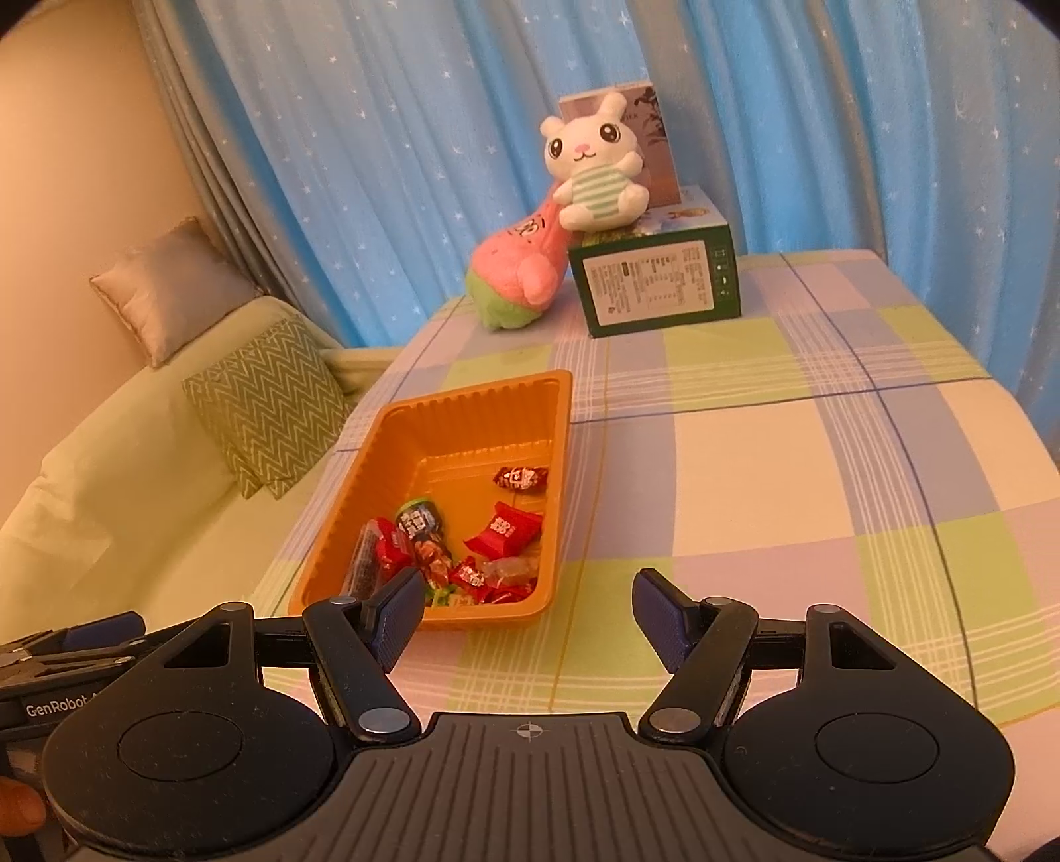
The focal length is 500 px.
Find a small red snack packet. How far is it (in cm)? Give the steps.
Location: (513, 528)
Opposite edges: (491, 521), (524, 548)
Apparent size = √((524 − 491)² + (548 − 521)²) = 43 px
Actual size ≈ 3.4 cm
Distance from the camera = focal length × actual size / apparent size = 500 × 3.4 / 43 = 39.5 cm
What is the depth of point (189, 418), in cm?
112.6
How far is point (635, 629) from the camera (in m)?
0.33
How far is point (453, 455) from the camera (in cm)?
53.3
